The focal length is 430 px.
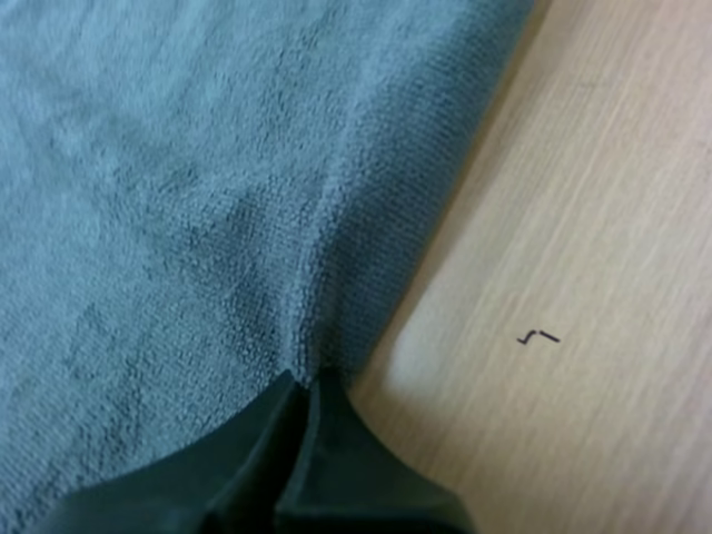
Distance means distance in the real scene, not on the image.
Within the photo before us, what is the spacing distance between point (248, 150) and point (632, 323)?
0.403 ft

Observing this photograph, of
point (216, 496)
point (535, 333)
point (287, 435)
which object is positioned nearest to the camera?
point (216, 496)

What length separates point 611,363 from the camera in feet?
0.322

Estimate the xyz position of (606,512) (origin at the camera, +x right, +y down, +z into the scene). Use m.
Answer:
(0.052, 0.052, 0.091)

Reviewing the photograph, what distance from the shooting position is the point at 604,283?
103 mm

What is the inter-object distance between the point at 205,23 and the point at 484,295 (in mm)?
163

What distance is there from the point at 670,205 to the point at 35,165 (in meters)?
0.246

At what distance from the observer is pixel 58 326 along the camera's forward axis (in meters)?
0.162

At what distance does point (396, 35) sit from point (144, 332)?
0.419 feet

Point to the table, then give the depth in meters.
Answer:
[579, 223], 0.108 meters

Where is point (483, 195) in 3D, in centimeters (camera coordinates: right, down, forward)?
(3.4, -2.1, 11.9)

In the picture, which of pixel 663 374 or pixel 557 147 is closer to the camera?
pixel 663 374

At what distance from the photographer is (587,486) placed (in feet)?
0.306

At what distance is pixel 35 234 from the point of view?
0.185 m

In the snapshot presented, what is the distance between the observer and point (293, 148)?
138 millimetres

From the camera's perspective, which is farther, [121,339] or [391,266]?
[121,339]

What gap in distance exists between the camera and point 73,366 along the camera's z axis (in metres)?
0.153

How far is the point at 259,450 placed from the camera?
7.1 centimetres
